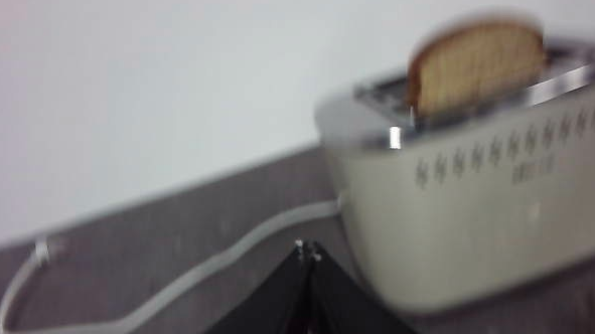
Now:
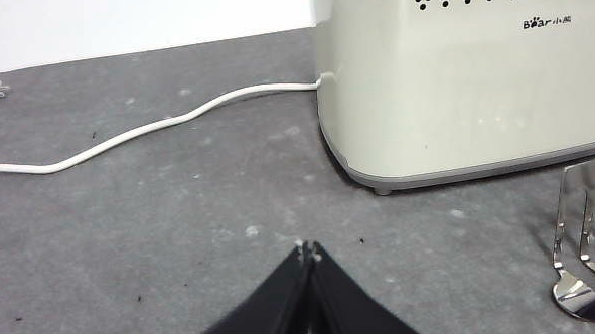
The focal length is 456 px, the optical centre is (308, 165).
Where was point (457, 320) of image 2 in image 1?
out of view
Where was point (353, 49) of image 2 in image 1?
[372, 214]
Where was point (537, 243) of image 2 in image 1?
out of view
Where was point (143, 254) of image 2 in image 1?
out of view
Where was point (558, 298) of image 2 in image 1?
out of view
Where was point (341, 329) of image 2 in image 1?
on the gripper
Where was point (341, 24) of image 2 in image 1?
[358, 195]
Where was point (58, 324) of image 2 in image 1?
out of view
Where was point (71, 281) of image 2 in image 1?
out of view
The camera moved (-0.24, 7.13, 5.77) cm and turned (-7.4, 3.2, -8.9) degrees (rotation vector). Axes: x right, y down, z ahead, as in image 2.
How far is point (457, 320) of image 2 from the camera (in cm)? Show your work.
Match in image 1: out of view, so can't triangulate
Estimated depth ≈ 24.9 cm
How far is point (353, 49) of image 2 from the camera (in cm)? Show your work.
Match in image 1: (372, 214)
Lens distortion: small
Corrected for the turn = (372, 214) rotated by (7.4, -3.2, 8.9) degrees = (342, 162)
Shift in y = 162 − 49 = 113 px
Pixels from centre = 162 − 165 = -3 px
Depth = (focal length × move down − pixels from centre × move ahead) ÷ shift = (456 × 7.13 − (-3) × 5.77) ÷ 113 = (3251.28 − (-17.31)) ÷ 113 = 3268.59 ÷ 113 = 28.9 cm
